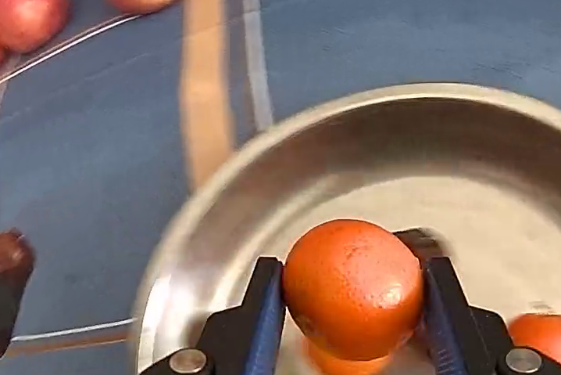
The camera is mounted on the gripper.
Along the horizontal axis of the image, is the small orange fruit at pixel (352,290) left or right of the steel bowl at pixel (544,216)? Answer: Left
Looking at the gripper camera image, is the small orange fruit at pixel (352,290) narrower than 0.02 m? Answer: No
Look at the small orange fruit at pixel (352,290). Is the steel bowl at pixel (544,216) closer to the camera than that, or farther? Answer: Farther
